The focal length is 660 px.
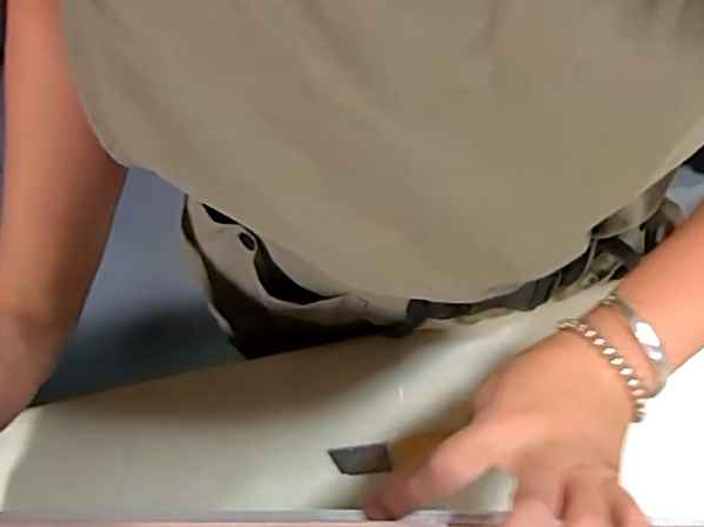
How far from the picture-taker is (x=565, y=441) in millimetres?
290

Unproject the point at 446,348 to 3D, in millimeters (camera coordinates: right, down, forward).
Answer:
(63, 56, 438)

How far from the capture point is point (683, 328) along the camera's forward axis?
0.309 meters

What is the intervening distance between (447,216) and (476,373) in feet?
0.712

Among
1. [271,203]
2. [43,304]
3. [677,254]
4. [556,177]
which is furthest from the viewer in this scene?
[43,304]

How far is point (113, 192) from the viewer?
405 mm

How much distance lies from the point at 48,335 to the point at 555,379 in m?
0.268

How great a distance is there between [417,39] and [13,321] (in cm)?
28.2

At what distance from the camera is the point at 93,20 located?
0.209m

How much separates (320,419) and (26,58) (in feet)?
0.894

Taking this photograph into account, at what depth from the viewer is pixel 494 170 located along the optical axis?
20.8 centimetres

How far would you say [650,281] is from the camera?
31.7cm

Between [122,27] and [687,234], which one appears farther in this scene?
[687,234]

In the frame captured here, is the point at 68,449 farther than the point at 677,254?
Yes

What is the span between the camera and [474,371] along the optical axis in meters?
0.431

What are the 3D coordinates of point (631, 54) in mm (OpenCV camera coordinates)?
(72, -54, 167)

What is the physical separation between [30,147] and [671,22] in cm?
33.3

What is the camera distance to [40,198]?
1.237ft

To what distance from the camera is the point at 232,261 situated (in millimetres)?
455

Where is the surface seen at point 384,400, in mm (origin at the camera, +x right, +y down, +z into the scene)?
(22, 90, 434)

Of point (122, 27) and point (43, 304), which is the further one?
point (43, 304)

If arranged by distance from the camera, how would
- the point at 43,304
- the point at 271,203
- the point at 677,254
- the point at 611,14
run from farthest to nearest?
the point at 43,304 → the point at 677,254 → the point at 271,203 → the point at 611,14

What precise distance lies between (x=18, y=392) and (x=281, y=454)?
0.159 metres
